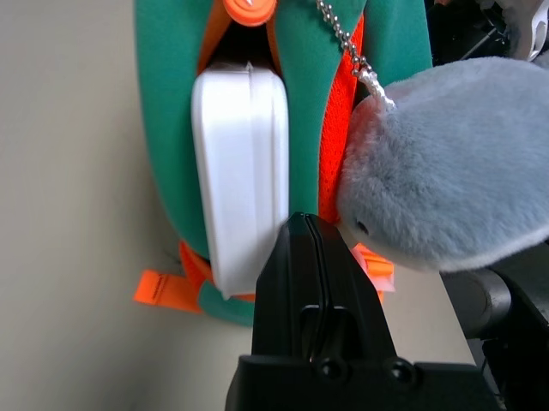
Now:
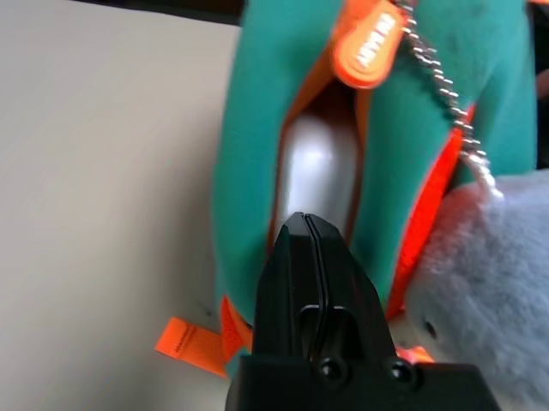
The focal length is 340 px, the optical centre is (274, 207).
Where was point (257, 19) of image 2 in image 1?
out of view
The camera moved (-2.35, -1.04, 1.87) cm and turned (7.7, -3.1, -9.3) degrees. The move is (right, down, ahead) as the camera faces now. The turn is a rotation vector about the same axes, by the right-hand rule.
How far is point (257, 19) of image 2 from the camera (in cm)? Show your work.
Same point in image 1: out of view, so can't triangulate
Estimated depth: about 10.8 cm
